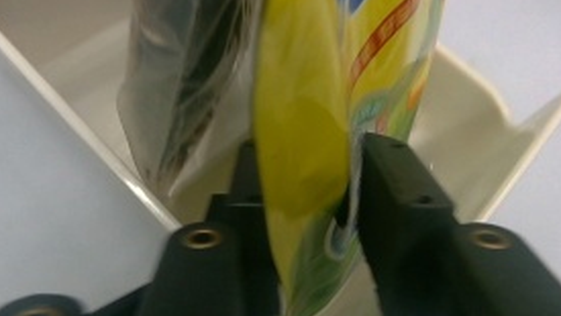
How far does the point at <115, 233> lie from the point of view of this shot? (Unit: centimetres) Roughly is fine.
19 cm

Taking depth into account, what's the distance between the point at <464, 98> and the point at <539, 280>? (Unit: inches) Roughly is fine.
6 in

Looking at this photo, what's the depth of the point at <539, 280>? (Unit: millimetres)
62 mm

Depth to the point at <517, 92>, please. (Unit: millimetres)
252 mm

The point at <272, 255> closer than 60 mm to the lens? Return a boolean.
false

